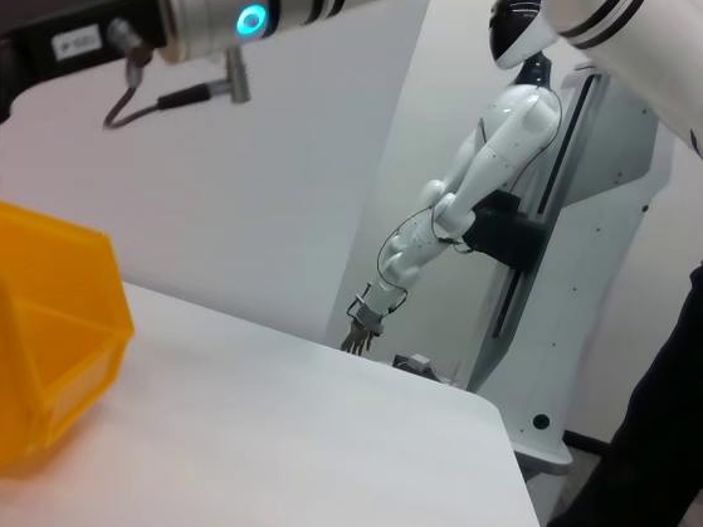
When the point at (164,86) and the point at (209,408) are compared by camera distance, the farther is the point at (164,86).
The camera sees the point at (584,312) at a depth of 2.07 metres.
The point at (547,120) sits 1.84 metres from the camera.
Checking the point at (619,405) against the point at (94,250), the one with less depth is the point at (94,250).
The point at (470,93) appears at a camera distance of 2.72 metres.
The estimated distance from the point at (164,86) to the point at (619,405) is 2.62 metres.
